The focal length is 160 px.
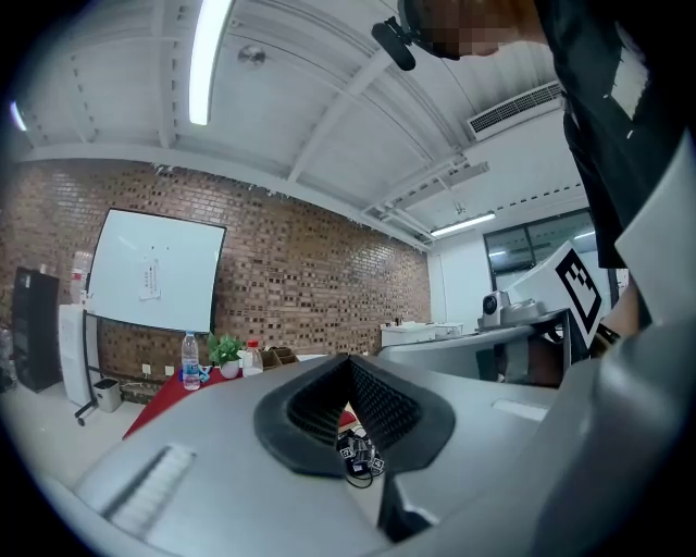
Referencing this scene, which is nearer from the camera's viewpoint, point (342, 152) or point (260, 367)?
point (260, 367)

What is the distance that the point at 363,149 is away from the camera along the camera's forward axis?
5.710 ft

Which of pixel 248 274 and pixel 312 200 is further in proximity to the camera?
pixel 312 200

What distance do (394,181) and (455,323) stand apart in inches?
120.69

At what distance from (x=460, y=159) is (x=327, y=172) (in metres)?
1.733

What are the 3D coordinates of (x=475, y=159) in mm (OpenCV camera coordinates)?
(1397, -1283, 1300)

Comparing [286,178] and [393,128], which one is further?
[286,178]

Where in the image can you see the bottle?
(251, 356)

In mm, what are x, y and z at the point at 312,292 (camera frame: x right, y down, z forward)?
(-439, 197, 1988)

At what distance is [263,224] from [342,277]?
1.218 metres

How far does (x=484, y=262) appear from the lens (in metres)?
3.002

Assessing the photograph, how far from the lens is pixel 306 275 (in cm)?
196.7

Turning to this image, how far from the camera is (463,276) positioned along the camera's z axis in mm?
3268

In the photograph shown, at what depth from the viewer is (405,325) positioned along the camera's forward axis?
2.694 metres

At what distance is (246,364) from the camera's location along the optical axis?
17.04 inches

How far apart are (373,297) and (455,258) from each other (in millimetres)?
2395

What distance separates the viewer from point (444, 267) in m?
3.606

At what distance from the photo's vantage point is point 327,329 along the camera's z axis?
2.029 m
